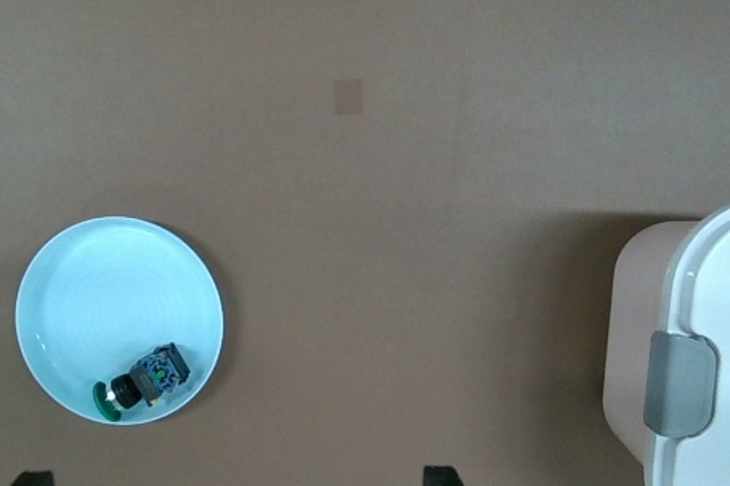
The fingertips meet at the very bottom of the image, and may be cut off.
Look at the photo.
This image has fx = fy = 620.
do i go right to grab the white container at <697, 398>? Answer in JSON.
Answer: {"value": true}
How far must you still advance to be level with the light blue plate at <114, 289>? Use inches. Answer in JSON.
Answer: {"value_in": 15.4}
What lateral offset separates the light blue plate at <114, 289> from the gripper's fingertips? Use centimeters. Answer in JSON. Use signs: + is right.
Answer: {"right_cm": -14.0}
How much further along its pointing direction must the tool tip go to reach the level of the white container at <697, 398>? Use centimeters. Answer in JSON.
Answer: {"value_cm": 21.0}
